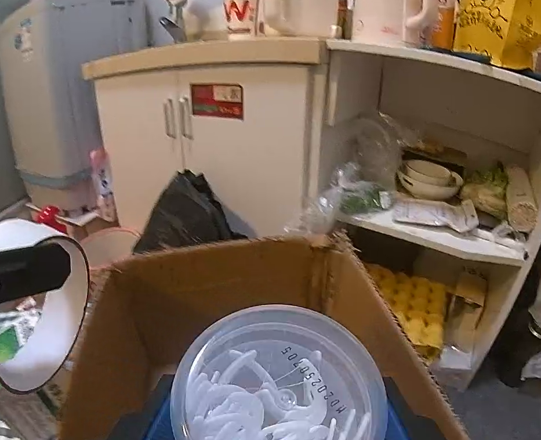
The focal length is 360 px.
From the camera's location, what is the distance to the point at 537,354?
28.94 inches

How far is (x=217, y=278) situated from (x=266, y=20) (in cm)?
55.5

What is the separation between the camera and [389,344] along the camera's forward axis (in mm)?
239

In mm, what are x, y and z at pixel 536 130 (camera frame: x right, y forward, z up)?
(679, 727, 270)

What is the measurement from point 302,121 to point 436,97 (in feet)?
1.52

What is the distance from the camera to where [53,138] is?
3.229 ft

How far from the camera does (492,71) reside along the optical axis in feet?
1.57

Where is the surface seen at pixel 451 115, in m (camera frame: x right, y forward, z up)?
(0.492, 0.878, 0.311)

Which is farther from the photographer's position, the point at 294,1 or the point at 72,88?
the point at 72,88

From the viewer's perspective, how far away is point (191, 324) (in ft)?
1.16

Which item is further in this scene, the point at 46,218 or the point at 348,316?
the point at 46,218

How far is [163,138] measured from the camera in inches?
35.16

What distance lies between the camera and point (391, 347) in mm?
237

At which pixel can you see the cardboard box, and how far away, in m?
(220, 294), 0.341 m

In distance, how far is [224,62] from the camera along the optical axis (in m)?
0.71

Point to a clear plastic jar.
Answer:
[278, 413]

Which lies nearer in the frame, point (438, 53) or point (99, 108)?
point (438, 53)

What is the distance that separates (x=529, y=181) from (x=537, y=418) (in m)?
0.67

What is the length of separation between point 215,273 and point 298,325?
0.23m
